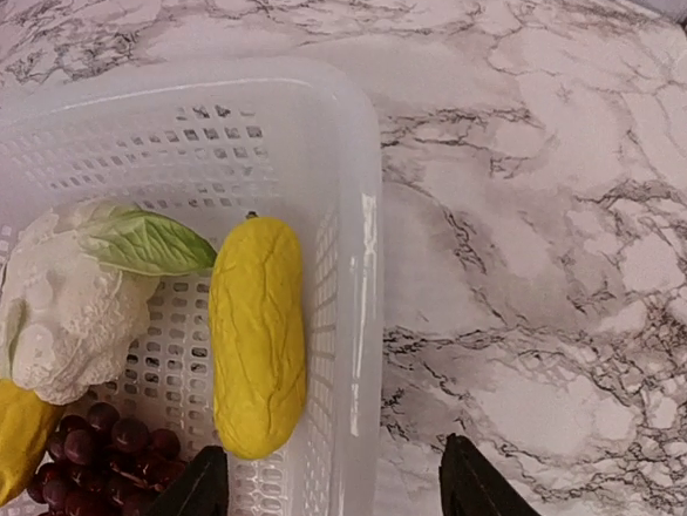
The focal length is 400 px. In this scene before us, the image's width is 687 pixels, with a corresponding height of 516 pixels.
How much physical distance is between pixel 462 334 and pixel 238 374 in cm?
12.3

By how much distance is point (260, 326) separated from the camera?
17.8 centimetres

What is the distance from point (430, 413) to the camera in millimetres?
210

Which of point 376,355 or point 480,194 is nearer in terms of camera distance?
point 376,355

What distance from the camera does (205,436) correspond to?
0.683 feet

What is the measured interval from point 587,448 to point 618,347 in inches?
2.54

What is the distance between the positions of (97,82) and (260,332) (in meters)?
0.14

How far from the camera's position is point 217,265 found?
0.621 ft

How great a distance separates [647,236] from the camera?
0.22 meters

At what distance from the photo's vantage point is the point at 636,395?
20.0 cm

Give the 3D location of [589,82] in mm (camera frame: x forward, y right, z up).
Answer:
(246, 185, 131)

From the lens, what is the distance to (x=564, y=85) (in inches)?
9.69

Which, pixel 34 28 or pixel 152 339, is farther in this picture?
pixel 34 28

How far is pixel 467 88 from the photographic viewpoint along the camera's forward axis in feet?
0.82

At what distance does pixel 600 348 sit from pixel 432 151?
161 millimetres

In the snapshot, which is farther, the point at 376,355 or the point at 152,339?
the point at 152,339

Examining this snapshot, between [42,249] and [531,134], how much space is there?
29.7 centimetres

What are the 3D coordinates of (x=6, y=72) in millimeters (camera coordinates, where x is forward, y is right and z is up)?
(309, -377, 212)

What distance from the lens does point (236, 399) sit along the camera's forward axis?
6.92 inches

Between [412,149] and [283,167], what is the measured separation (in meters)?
0.10

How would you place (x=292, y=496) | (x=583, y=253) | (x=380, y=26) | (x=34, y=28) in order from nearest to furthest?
(x=292, y=496) < (x=583, y=253) < (x=380, y=26) < (x=34, y=28)

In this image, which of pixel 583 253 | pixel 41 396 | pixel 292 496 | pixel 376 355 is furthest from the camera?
pixel 583 253

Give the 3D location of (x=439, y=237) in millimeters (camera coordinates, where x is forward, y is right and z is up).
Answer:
(231, 55, 12)
